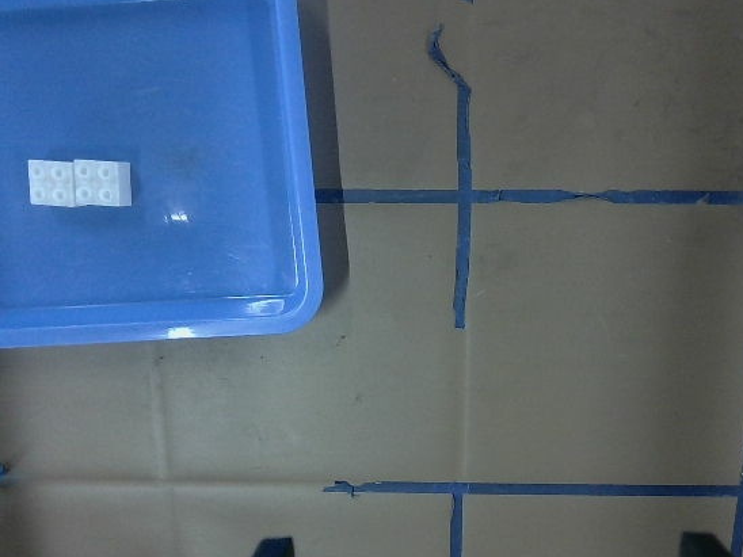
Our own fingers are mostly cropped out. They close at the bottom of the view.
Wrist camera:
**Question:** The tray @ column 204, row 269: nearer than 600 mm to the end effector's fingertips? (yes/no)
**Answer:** Yes

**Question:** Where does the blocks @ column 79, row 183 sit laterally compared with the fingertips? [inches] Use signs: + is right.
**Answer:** -10.7

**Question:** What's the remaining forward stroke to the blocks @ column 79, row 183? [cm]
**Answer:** 30.9

